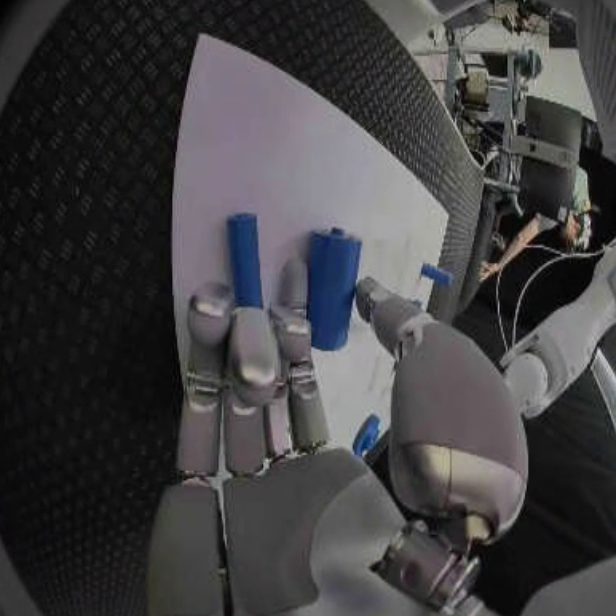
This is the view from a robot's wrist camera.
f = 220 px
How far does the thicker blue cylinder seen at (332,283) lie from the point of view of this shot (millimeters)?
132 mm
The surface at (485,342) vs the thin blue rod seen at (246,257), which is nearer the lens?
the thin blue rod seen at (246,257)
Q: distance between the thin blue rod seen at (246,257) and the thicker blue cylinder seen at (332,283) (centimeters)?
6 cm
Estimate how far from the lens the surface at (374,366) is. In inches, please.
10 in
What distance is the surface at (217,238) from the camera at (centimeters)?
10 cm
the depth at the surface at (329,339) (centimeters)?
14 cm
